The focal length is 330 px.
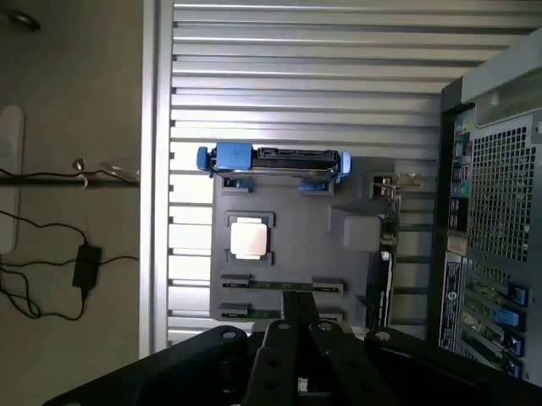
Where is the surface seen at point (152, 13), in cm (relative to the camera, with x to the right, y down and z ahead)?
(-14.5, -23.7, 40.3)

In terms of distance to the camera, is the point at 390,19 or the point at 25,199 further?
the point at 25,199

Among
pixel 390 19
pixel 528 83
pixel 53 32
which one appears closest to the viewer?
pixel 528 83

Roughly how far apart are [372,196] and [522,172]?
0.135 m

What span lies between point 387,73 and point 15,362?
166.7 cm

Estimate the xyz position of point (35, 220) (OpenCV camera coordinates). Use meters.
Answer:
(-0.906, 0.052, 1.275)

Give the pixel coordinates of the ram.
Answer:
(284, 287)

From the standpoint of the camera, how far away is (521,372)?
26.1cm

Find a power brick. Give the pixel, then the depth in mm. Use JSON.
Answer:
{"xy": [85, 263], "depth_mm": 1258}

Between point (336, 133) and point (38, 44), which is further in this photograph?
point (38, 44)

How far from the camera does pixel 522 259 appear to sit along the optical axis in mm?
265

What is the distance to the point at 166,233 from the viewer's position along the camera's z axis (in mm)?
417

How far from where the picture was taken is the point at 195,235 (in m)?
0.417

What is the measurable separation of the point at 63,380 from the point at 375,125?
1525mm

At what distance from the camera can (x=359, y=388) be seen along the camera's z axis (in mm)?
74

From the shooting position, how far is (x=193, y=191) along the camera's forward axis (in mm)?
415

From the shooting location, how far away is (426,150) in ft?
1.318

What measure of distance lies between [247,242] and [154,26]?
0.942 feet

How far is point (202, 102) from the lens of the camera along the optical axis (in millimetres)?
411
